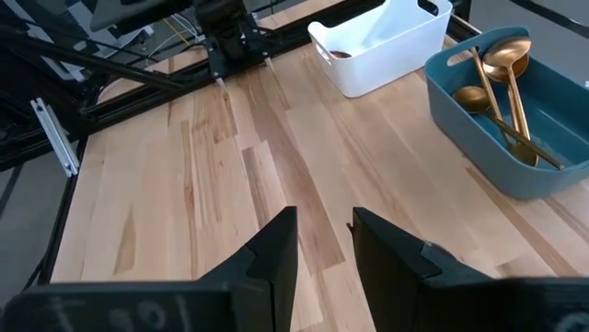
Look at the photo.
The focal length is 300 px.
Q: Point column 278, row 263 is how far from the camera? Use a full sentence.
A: Point column 278, row 263 lies at roughly 6.5 cm from the camera.
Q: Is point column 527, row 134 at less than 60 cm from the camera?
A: yes
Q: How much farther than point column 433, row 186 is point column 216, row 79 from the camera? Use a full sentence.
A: The difference in camera distance, point column 216, row 79 minus point column 433, row 186, is 23.9 cm.
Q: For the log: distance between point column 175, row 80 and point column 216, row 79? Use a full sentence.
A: A string stretched from point column 175, row 80 to point column 216, row 79 would measure 8.7 cm.
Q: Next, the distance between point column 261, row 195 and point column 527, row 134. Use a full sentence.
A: The segment joining point column 261, row 195 and point column 527, row 134 has a length of 33.1 cm.
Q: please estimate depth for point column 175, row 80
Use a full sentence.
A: The depth of point column 175, row 80 is 60.6 cm.
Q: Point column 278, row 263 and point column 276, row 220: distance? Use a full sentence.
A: In the real scene, point column 278, row 263 and point column 276, row 220 are separated by 2.7 cm, point to point.
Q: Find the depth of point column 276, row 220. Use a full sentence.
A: The range from the camera to point column 276, row 220 is 9.2 cm.
